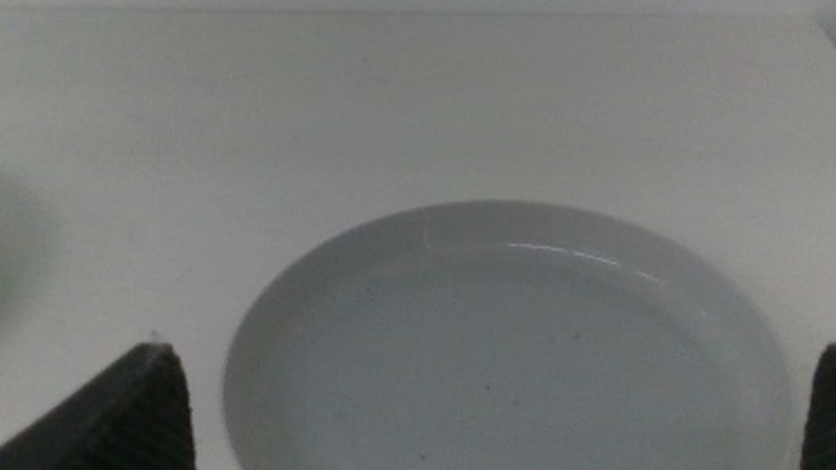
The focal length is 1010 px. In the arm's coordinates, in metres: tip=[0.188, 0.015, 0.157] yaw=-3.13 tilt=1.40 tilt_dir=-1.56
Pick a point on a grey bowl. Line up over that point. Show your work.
Grey bowl: pixel (508, 377)
Spot straight below the gripper: below the picture
Offset right in the picture ≈ 0.019 m
Offset up in the picture ≈ 0.181 m
Picture right, in the arm's axes = (cos(yaw), sin(yaw)) = (cos(-3.13), sin(-3.13)) = (-1.000, -0.012)
Picture up, in the arm's axes = (-sin(yaw), cos(yaw)) = (0.012, -1.000)
Move = offset right · picture right + offset up · picture up = 0.019 · (-1.000, -0.012) + 0.181 · (0.012, -1.000) = (-0.017, -0.181) m
New position = tip + move = (0.188, 0.015) + (-0.017, -0.181) = (0.171, -0.166) m
Length of the move = √((-0.017)² + (-0.181)²) = 0.182 m
Lined up to begin with (within 0.02 m)? 0.182 ≥ 0.02, so no
